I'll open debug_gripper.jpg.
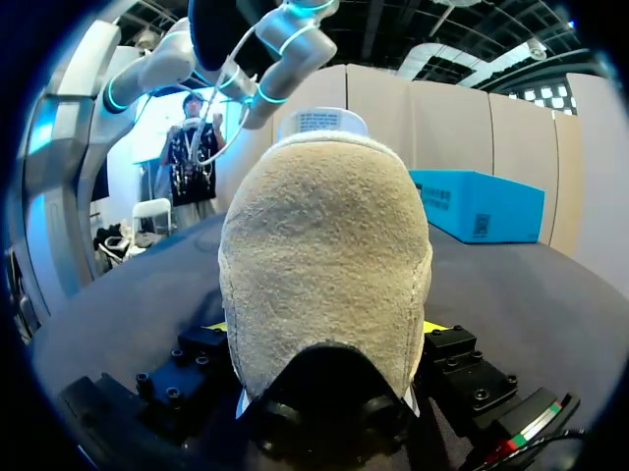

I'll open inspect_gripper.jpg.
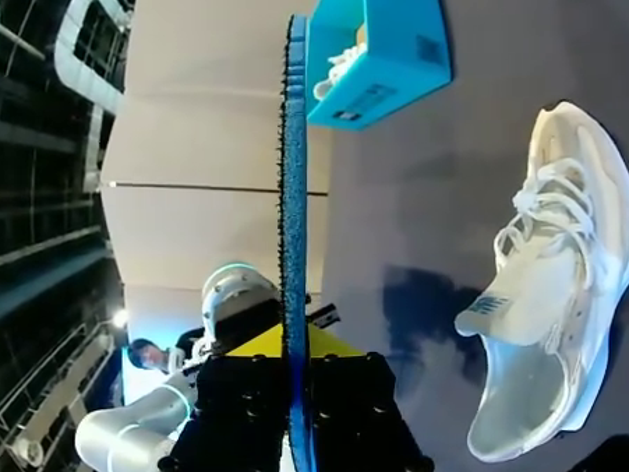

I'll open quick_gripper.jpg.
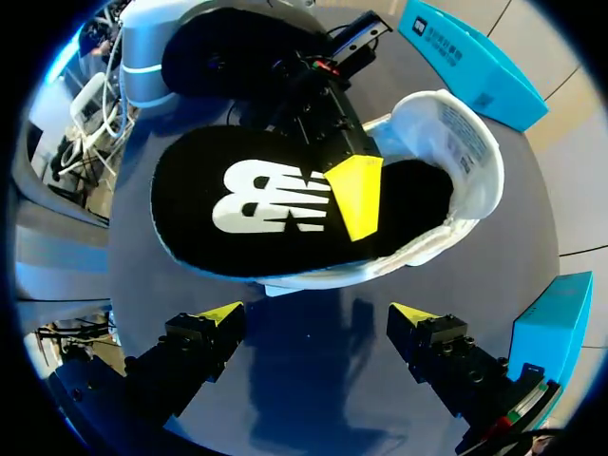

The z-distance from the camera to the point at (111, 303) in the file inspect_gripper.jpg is 563.6 centimeters.
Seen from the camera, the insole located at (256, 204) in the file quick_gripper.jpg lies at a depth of 6.8 centimeters.
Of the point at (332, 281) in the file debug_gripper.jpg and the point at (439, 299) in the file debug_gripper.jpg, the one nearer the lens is the point at (332, 281) in the file debug_gripper.jpg.
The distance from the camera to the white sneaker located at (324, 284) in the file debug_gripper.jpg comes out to 6.3 centimeters.
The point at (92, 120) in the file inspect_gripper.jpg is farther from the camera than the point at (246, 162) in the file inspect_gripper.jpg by 281.5 centimeters.
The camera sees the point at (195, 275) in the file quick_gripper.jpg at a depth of 18.6 centimeters.
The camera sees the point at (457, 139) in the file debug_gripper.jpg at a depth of 145.2 centimeters.
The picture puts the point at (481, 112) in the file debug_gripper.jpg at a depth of 125.7 centimeters.
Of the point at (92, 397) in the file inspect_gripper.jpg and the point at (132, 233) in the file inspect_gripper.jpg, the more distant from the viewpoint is the point at (92, 397) in the file inspect_gripper.jpg.
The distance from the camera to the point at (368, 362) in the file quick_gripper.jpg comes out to 17.9 centimeters.
